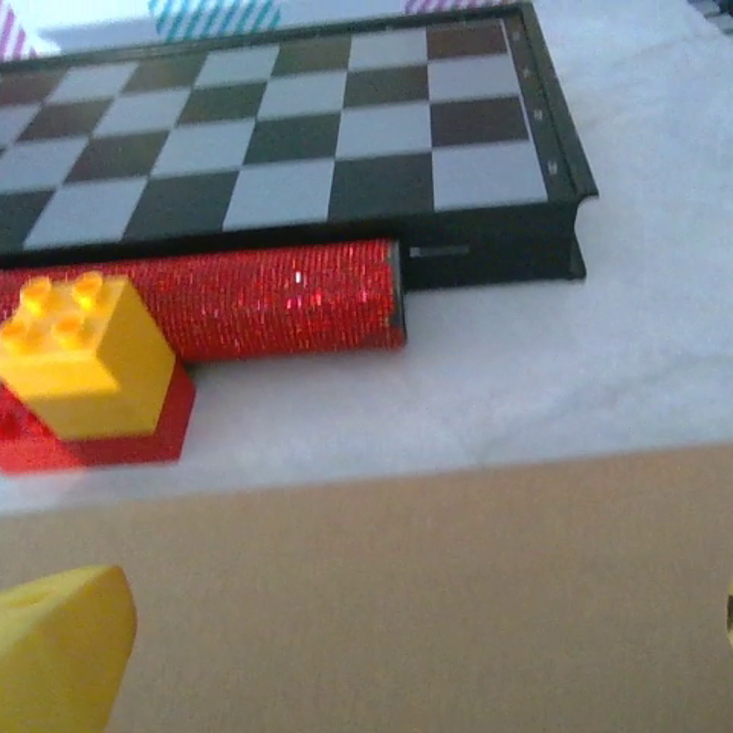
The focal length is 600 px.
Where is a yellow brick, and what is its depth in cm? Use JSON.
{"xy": [81, 351], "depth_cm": 16.5}
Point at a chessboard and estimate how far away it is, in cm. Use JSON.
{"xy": [420, 130], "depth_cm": 25.4}
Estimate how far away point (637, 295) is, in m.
0.237
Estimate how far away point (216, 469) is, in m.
0.204
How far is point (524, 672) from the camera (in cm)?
15.5
